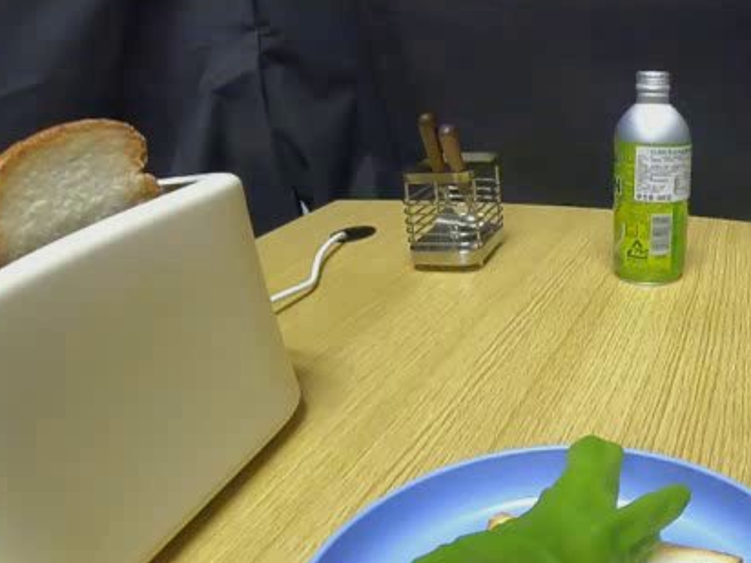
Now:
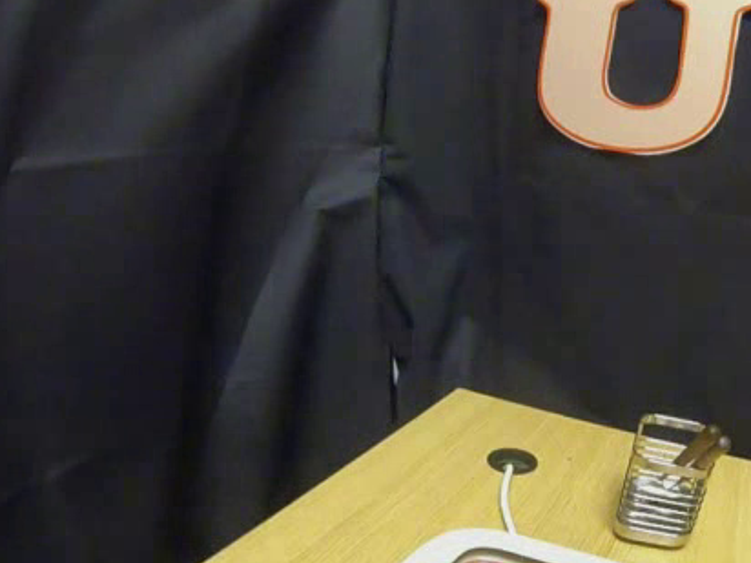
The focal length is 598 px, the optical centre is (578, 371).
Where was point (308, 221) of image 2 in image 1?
[203, 102]
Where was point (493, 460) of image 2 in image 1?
[335, 237]
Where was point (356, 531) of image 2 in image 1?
hidden
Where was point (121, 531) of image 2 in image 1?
hidden
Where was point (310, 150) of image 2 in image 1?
[191, 45]
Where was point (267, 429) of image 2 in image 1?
hidden
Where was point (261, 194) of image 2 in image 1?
[154, 87]
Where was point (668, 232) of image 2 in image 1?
[497, 30]
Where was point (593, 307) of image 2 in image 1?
[453, 113]
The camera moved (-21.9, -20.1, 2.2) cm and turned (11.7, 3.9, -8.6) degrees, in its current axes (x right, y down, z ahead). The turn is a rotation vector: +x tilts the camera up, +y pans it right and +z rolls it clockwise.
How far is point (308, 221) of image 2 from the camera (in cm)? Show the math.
Same point in image 1: (203, 102)
Lens distortion: too large to triangulate
Estimated depth ≈ 78.5 cm
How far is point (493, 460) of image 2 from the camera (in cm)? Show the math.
Same point in image 1: (335, 237)
Lens distortion: too large to triangulate
Estimated depth ≈ 64.4 cm
